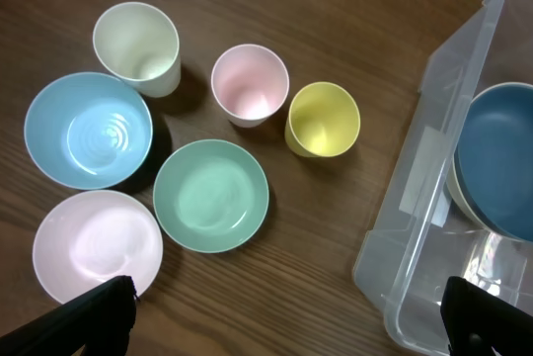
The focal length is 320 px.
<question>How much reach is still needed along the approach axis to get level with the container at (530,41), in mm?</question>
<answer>339</answer>
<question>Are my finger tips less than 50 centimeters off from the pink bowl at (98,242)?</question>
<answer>Yep</answer>
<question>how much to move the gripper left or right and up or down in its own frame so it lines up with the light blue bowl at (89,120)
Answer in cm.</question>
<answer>left by 22.7; down by 2.6</answer>
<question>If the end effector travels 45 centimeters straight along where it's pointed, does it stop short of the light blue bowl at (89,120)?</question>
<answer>Nope</answer>
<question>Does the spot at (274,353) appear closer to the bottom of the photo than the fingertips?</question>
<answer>Yep</answer>
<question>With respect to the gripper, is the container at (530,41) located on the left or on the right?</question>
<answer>right</answer>
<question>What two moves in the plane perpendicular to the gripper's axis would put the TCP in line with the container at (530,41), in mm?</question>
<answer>right by 285; up by 54</answer>
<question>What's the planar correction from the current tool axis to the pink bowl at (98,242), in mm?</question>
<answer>left by 213; down by 147</answer>
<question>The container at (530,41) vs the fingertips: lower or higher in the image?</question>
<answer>Higher</answer>
